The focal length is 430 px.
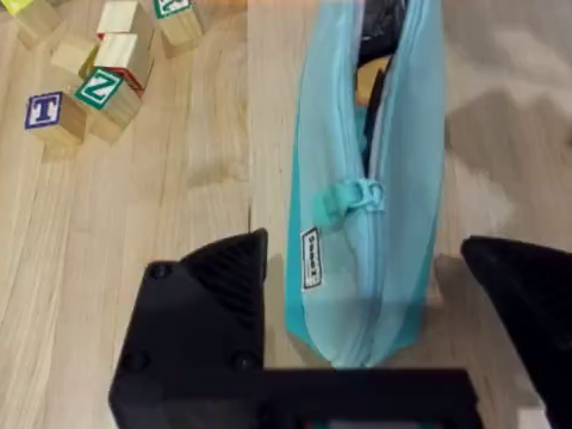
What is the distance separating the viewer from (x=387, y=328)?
0.748ft

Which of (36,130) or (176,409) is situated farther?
(36,130)

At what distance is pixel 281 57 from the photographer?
0.334 metres

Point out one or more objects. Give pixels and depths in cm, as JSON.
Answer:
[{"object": "pouch", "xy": [368, 179], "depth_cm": 20.5}]

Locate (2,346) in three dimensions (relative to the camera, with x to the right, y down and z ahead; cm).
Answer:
(-19.8, 9.2, 29.4)

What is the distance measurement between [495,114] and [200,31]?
0.748 feet

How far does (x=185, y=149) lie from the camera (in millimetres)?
321

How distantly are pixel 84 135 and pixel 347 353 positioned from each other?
26.2 centimetres

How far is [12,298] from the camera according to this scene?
0.305 meters

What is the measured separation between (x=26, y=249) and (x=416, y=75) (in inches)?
11.47

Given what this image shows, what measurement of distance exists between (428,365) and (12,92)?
15.39 inches

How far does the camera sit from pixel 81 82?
33.0 cm

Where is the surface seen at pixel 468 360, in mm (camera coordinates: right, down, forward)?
(102, 82, 246)

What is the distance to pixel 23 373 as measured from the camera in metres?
0.285

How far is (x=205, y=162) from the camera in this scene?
314 mm

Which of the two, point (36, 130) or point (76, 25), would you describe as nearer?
point (36, 130)

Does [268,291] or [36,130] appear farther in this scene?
[36,130]

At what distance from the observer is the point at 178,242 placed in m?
0.297
